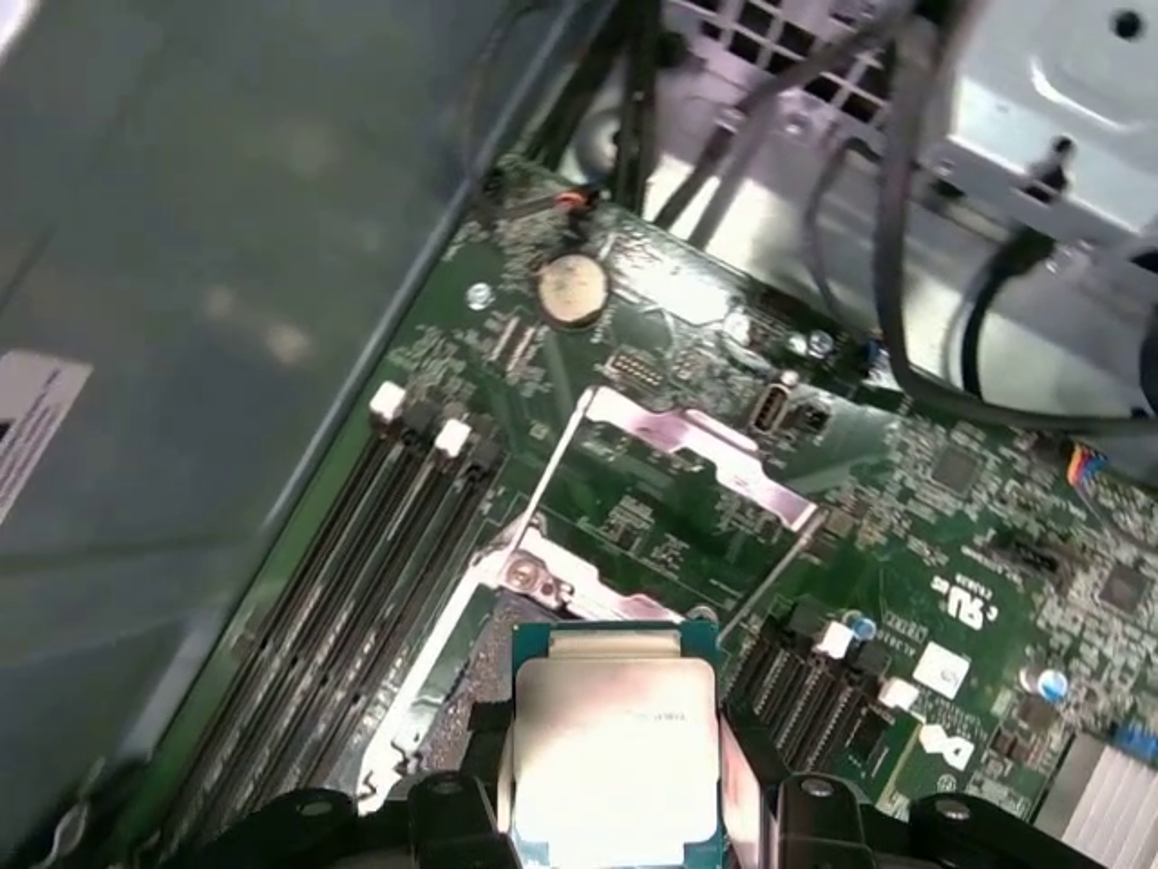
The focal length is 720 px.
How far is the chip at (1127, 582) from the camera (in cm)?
19.6
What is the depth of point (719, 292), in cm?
21.2
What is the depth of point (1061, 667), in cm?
20.2
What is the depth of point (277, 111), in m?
0.119
